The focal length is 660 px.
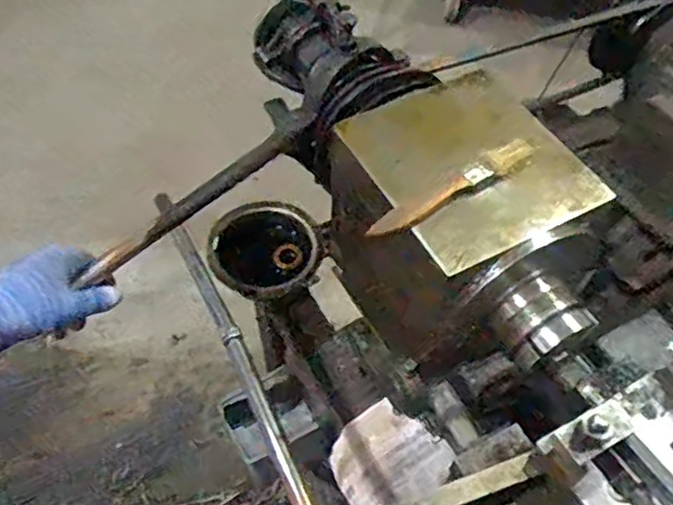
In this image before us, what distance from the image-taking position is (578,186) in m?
0.510

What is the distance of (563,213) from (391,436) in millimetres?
306

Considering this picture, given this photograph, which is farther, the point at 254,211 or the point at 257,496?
the point at 257,496

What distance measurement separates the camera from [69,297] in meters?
0.546

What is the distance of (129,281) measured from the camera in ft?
5.166

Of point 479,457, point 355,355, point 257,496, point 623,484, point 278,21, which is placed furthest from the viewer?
point 257,496

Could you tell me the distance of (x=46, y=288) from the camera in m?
0.532

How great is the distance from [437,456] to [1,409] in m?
1.154

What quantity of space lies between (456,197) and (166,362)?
1184mm

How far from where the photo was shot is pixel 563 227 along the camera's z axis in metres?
0.491

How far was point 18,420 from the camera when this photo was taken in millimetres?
1430

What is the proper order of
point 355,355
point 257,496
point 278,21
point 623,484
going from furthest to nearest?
point 257,496 > point 355,355 > point 278,21 > point 623,484

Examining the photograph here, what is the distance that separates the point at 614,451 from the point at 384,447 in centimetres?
26.0

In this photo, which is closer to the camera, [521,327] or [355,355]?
[521,327]

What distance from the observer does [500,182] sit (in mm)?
502

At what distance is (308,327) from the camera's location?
78.2 centimetres

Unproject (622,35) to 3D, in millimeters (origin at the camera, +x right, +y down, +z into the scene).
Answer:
(348, -264, 797)

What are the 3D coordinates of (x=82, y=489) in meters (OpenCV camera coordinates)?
(-0.542, 0.505, 1.399)

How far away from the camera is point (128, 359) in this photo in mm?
1535

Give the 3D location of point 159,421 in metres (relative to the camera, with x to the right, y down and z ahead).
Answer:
(-0.393, 0.377, 1.460)

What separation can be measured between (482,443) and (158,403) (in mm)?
1085
